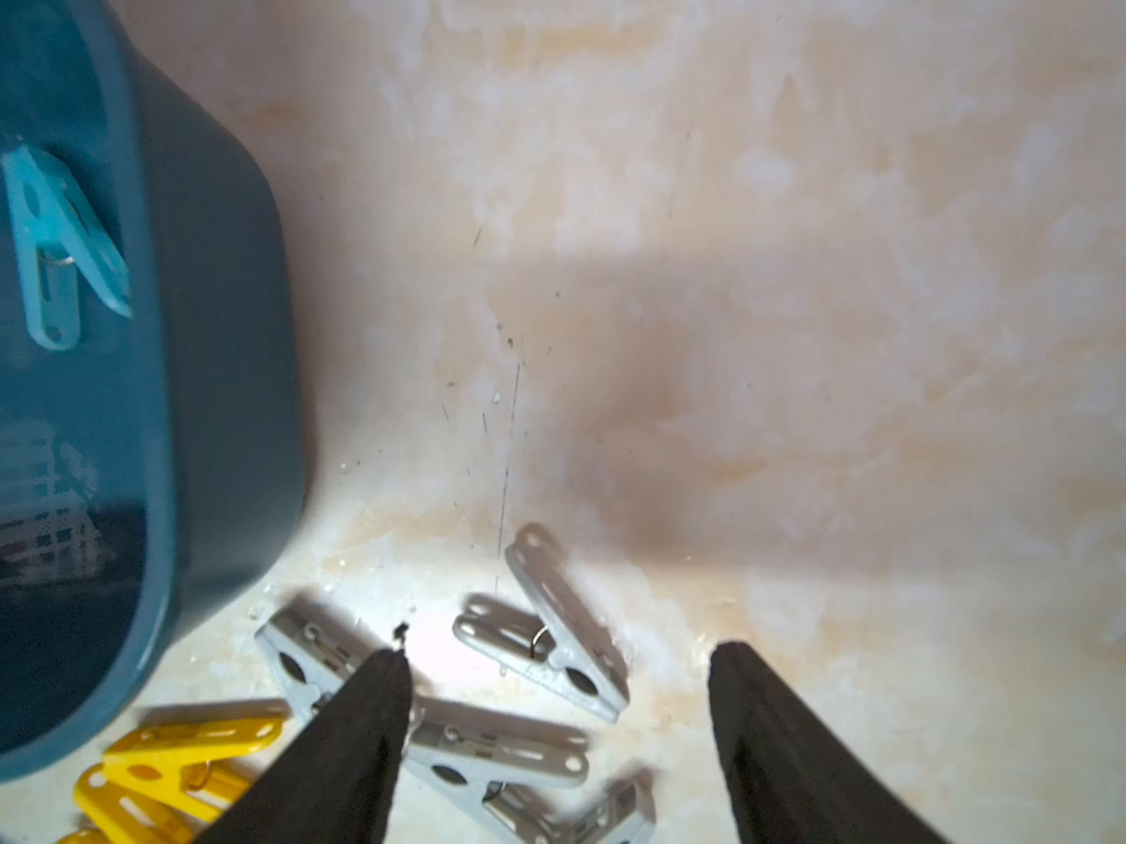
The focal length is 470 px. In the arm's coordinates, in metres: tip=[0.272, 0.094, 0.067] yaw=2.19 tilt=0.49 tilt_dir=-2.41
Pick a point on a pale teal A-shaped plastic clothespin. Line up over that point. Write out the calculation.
Pale teal A-shaped plastic clothespin: at (64, 241)
Where the gripper would land: (563, 591)
Gap right in the picture ~ -0.154 m
Gap up in the picture ~ 0.101 m
Picture right, in the arm's axes = (cos(yaw), sin(yaw)) = (cos(2.19), sin(2.19)) = (-0.580, 0.814)
Picture up, in the arm's axes = (-sin(yaw), cos(yaw)) = (-0.814, -0.580)
Move = gap right * picture right + gap up * picture up = -0.154 * (-0.580, 0.814) + 0.101 * (-0.814, -0.580) = (0.007, -0.184) m
Target = tip + move = (0.272, 0.094) + (0.007, -0.184) = (0.279, -0.090) m
Length of the move = sqrt(0.007**2 + (-0.184)**2) = 0.184 m
Lined up before the move (within 0.02 m)? 0.184 >= 0.02, so no
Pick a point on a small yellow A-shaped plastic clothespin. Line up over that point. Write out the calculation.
Small yellow A-shaped plastic clothespin: at (162, 760)
Where the gripper would land: (563, 591)
Gap right in the picture ~ -0.127 m
Gap up in the picture ~ -0.051 m
Picture right, in the arm's axes = (cos(yaw), sin(yaw)) = (cos(2.19), sin(2.19)) = (-0.580, 0.814)
Picture up, in the arm's axes = (-sin(yaw), cos(yaw)) = (-0.814, -0.580)
Move = gap right * picture right + gap up * picture up = -0.127 * (-0.580, 0.814) + (-0.051) * (-0.814, -0.580) = (0.115, -0.074) m
Target = tip + move = (0.272, 0.094) + (0.115, -0.074) = (0.387, 0.020) m
Length of the move = sqrt(0.115**2 + (-0.074)**2) = 0.137 m
Lined up before the move (within 0.02 m)? 0.137 >= 0.02, so no
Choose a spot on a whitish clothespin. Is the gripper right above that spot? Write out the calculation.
Whitish clothespin: at (542, 648)
Where the gripper would land: (563, 591)
Gap right in the picture ~ -0.006 m
Gap up in the picture ~ -0.018 m
Picture right, in the arm's axes = (cos(yaw), sin(yaw)) = (cos(2.19), sin(2.19)) = (-0.580, 0.814)
Picture up, in the arm's axes = (-sin(yaw), cos(yaw)) = (-0.814, -0.580)
Move = gap right * picture right + gap up * picture up = -0.006 * (-0.580, 0.814) + (-0.018) * (-0.814, -0.580) = (0.018, 0.006) m
Target = tip + move = (0.272, 0.094) + (0.018, 0.006) = (0.290, 0.100) m
Length of the move = sqrt(0.018**2 + 0.006**2) = 0.019 m
Lined up (within 0.02 m)? 0.019 < 0.02, so yes
